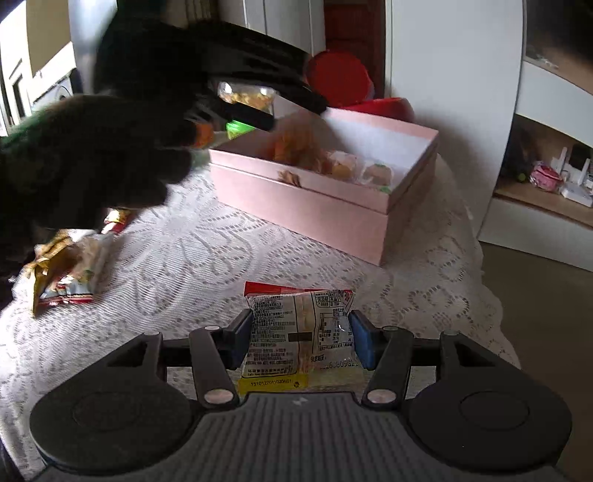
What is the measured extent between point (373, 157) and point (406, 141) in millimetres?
55

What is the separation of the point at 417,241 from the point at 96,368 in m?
0.25

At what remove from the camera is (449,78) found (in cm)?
62.8

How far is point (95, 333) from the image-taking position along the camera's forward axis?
0.18 meters

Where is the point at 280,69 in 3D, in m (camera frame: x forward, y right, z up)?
(0.149, -0.013, 0.116)

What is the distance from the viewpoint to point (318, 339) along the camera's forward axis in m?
0.13

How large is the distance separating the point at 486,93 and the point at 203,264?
0.90 m

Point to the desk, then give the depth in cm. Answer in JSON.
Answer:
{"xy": [208, 259], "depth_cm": 23.7}

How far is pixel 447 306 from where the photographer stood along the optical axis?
182mm

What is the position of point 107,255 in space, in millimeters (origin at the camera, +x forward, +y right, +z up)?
(247, -210, -5)

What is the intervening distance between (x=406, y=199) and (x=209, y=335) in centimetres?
19.3

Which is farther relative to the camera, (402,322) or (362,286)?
(362,286)

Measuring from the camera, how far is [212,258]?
0.24m

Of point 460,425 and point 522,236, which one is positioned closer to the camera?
point 460,425

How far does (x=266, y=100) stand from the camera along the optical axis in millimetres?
345

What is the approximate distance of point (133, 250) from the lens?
25.1 centimetres

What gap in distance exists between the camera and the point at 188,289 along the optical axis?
212mm

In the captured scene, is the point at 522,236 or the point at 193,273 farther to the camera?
the point at 522,236
